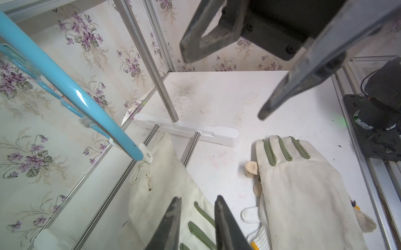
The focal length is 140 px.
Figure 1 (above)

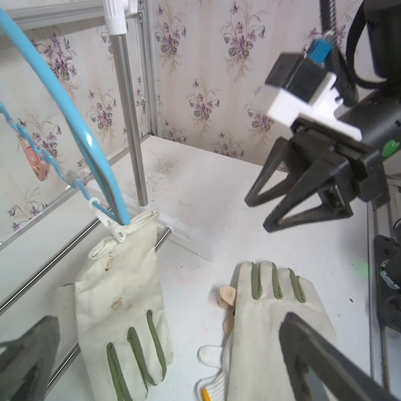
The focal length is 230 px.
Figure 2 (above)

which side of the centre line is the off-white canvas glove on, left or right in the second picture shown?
left
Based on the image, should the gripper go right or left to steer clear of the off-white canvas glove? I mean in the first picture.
left
